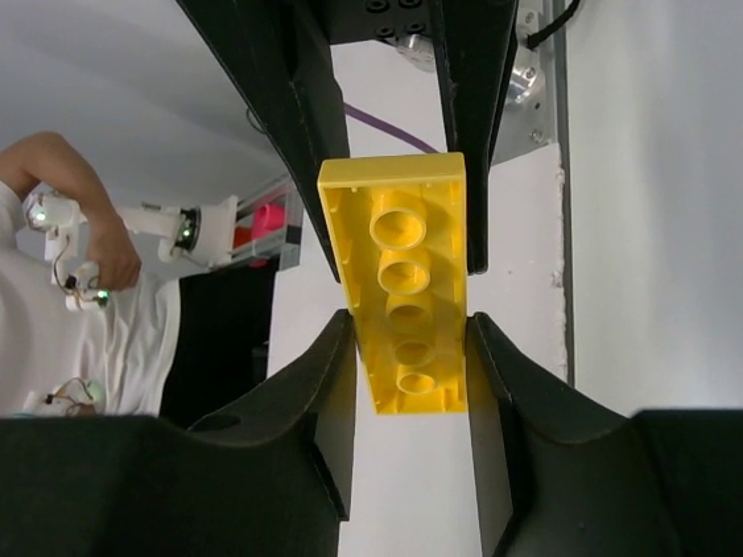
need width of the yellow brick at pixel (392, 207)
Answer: Roughly 3.1 centimeters.
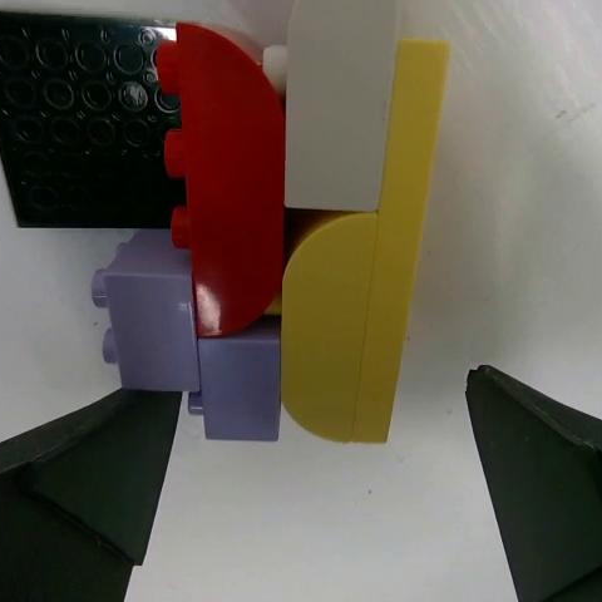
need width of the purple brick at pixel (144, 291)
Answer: Roughly 1.9 centimeters.
